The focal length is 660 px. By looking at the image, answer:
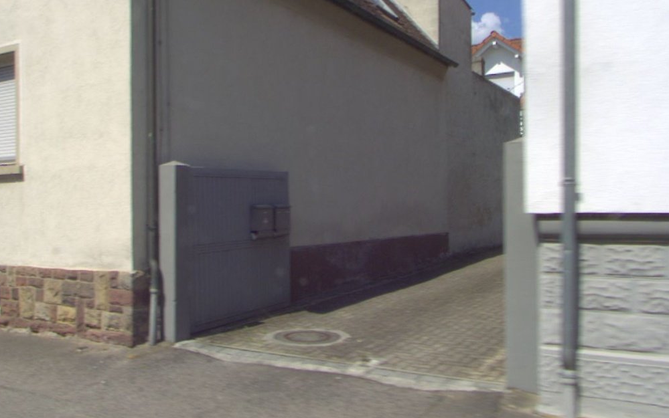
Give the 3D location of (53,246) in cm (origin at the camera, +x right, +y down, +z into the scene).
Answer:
(-325, 42, 729)

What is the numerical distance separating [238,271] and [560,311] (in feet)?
13.9

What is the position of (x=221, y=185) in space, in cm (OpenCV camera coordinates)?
(-135, -27, 770)

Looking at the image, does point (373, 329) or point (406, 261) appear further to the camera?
point (406, 261)

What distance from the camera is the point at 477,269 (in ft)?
45.8

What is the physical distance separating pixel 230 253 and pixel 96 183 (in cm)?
180

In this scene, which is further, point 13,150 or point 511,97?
point 511,97

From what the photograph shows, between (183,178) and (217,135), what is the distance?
50.3 inches

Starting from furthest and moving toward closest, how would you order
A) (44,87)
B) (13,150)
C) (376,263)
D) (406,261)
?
1. (406,261)
2. (376,263)
3. (13,150)
4. (44,87)

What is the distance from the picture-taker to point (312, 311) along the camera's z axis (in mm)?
8906

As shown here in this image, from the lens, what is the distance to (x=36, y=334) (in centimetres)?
737

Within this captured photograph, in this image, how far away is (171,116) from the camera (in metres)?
7.25

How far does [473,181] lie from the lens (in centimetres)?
1778

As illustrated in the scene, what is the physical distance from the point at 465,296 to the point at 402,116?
435cm

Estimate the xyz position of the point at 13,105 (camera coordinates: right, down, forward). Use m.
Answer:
(-4.03, -1.26, 7.86)

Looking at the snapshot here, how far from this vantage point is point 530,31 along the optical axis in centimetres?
486

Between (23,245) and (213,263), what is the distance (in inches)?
91.8

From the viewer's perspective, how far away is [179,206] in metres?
6.86

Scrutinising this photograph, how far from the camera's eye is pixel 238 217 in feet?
26.2

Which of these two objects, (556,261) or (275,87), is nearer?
(556,261)

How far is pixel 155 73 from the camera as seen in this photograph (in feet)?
22.4

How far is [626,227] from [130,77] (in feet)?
15.8

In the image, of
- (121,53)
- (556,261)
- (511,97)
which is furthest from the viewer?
(511,97)
